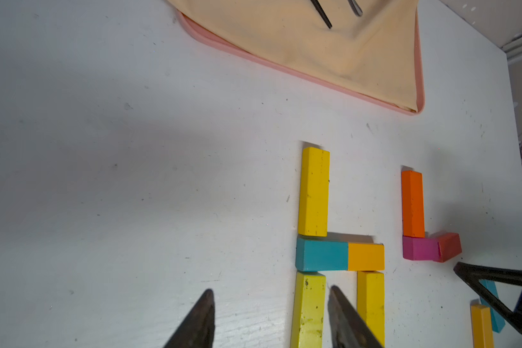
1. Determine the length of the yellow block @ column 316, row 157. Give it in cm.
Probably 8.9 centimetres.
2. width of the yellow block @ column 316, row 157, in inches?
That'd be about 1.3 inches.
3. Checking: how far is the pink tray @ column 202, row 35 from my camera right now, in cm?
Roughly 20.5 centimetres from the viewpoint.
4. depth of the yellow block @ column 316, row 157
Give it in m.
Somewhere near 0.241 metres.
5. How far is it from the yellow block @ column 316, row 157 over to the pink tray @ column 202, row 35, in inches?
6.4 inches or so.
